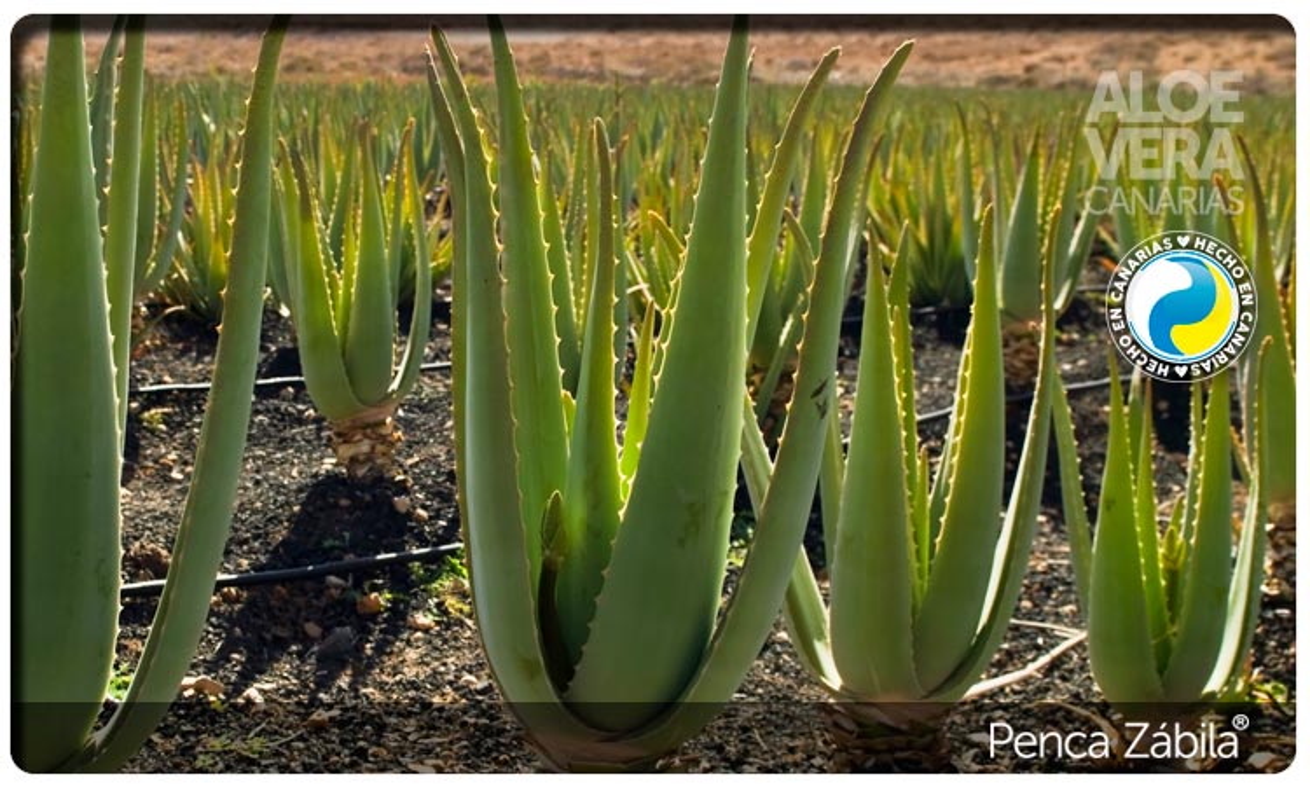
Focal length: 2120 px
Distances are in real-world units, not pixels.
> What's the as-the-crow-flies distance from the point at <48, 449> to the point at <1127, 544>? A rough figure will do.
Approx. 1.0 metres.
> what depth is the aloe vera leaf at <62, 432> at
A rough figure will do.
Approx. 1.5 metres.
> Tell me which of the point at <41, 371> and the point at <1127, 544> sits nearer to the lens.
The point at <41, 371>.
